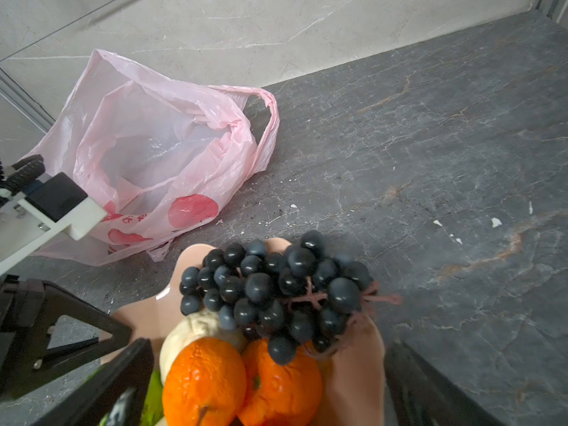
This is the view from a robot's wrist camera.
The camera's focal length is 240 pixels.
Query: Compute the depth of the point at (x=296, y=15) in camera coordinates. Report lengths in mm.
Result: 468
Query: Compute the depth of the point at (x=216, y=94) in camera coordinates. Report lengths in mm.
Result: 315
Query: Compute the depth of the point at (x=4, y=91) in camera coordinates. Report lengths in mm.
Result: 590
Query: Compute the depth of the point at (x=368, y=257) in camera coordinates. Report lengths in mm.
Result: 258
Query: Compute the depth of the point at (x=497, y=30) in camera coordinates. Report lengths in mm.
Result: 416
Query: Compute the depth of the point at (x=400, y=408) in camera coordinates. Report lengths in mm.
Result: 84
